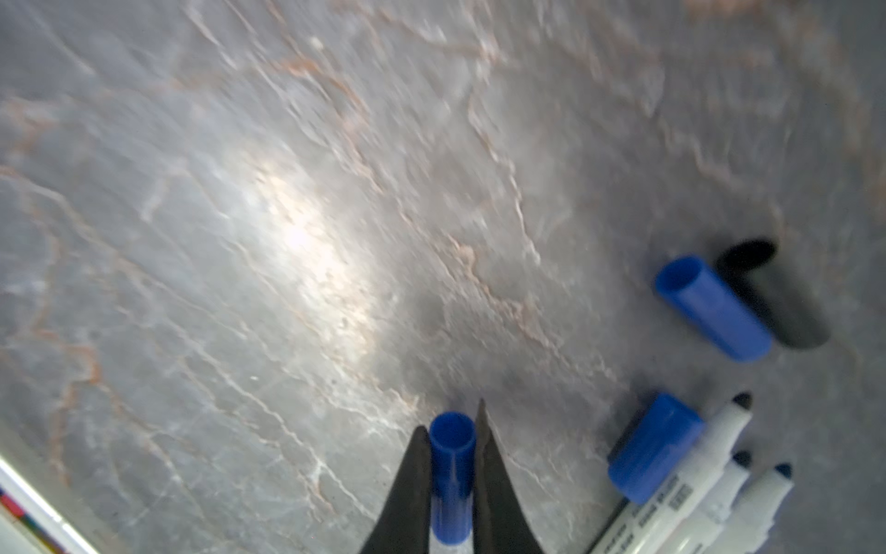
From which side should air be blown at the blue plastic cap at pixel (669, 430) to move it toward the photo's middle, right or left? right
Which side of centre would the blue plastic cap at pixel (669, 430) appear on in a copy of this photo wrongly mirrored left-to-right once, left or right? left
